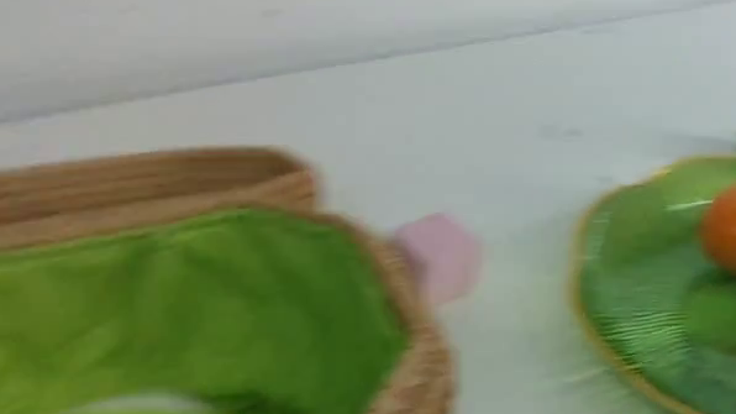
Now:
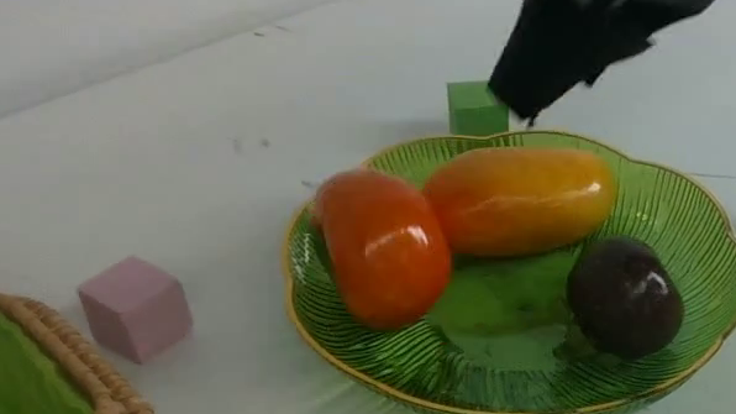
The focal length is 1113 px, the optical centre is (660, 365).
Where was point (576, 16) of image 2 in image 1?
moved
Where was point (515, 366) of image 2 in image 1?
out of view
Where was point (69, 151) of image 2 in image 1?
[392, 105]
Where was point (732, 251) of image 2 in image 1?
out of view
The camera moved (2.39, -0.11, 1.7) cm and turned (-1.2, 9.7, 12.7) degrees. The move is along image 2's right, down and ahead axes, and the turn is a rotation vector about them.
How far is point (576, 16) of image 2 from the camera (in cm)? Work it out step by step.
In image 1: it moved, so can't triangulate
Depth ≈ 45.5 cm
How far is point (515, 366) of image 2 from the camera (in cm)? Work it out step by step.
In image 1: out of view, so can't triangulate
Depth ≈ 57.9 cm
